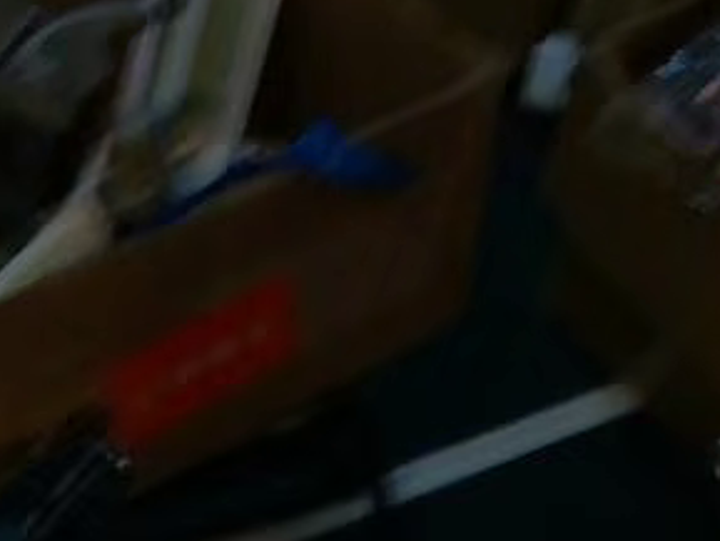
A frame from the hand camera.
Q1. What is the distance between the camera and the surface at (21, 11)? In inches, please.
A1. 20.1

Q2. Does the surface at (153, 367) or the surface at (504, 450) sit farther from the camera?
A2. surface at (504, 450)

Q3. How far does the camera sit from the surface at (315, 31)? In inches, please.
A3. 23.0

Q4. Please compare the surface at (447, 213) and the surface at (601, 150) and say which is nearer to the camera.
A4. surface at (447, 213)

Q5. From where this photo was taken, how far away is the surface at (48, 3)? In inches, please.
A5. 26.3

Q6. Distance, the surface at (447, 213) to the surface at (315, 31)? In inches, please.
A6. 5.8

